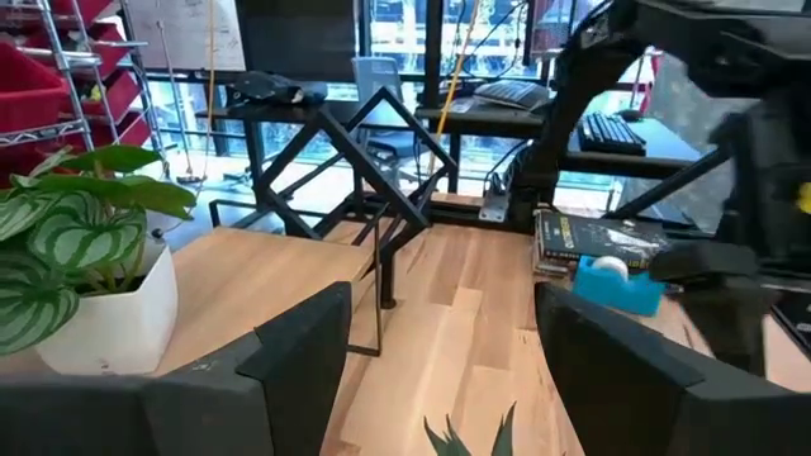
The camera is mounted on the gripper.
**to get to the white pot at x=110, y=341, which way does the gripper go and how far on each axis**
Left 221 millimeters, down 114 millimeters, forward 146 millimeters.

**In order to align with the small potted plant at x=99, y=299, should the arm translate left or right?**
Left.

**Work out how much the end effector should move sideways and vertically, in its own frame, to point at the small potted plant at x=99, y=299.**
Left 224 millimeters, down 83 millimeters.

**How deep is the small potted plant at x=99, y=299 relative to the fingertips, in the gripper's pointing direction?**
150 millimeters.

